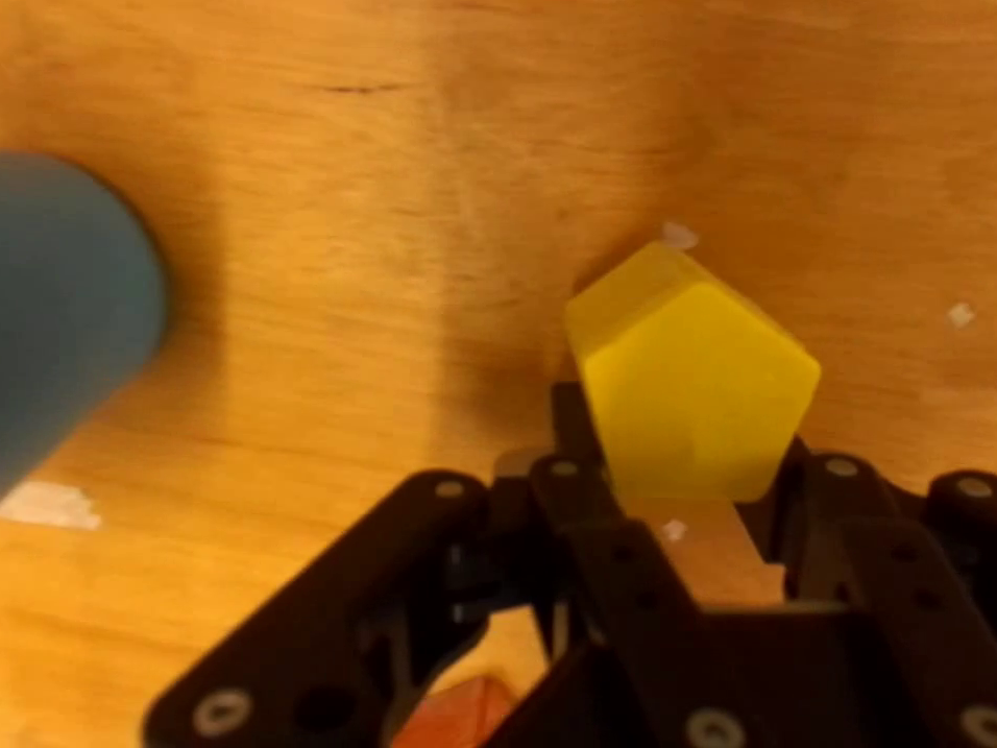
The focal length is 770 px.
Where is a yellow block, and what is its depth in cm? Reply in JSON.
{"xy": [700, 379], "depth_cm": 13.2}
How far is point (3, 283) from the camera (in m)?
0.127
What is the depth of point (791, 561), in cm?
13.2
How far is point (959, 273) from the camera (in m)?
0.166
